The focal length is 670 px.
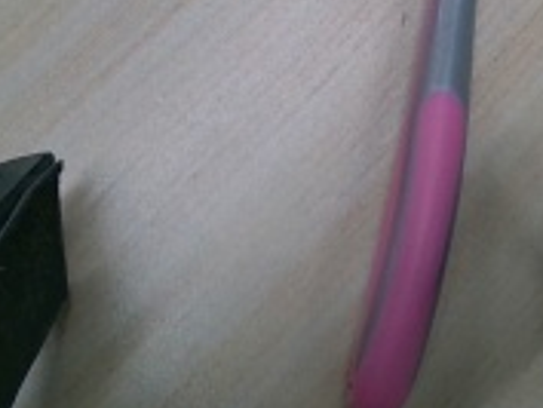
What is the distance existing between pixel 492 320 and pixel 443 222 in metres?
0.019

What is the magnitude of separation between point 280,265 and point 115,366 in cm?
3.0

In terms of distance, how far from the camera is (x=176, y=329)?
0.106 m

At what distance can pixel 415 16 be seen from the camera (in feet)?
0.384

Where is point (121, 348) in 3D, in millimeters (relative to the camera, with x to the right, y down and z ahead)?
(-24, 22, 105)

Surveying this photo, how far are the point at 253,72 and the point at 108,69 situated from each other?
2.5 centimetres

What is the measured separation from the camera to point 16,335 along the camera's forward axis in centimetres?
7.7

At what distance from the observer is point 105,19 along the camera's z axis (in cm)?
11.4

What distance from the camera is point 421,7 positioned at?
4.63 inches

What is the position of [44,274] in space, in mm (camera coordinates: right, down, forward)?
(-29, 9, 85)

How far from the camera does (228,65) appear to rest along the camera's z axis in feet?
0.373

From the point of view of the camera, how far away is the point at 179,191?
0.360 feet

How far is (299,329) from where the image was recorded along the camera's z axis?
0.107 meters

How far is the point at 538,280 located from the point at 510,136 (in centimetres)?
2.4

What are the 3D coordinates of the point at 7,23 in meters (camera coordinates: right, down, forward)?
(-0.046, -0.032, 0.113)

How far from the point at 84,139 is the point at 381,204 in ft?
0.166

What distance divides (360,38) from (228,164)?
32 mm

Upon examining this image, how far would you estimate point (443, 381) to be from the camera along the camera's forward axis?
0.107 m
